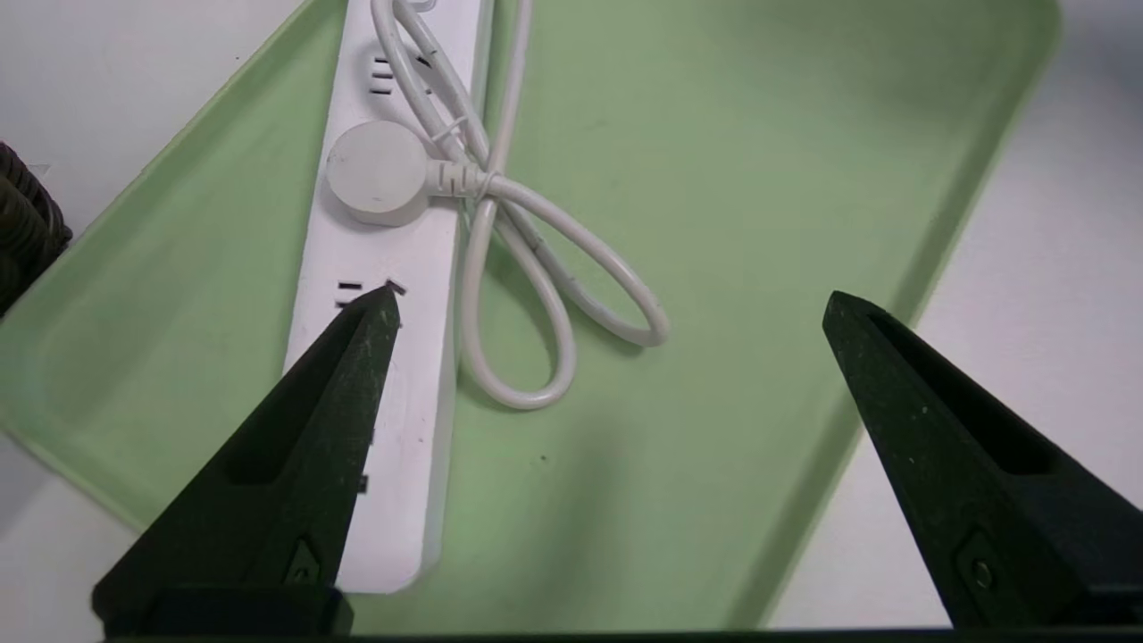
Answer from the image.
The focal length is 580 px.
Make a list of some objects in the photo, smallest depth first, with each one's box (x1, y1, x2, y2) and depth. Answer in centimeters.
- white power strip: [286, 0, 492, 593]; 16.4 cm
- green tray: [0, 0, 1058, 632]; 23.3 cm

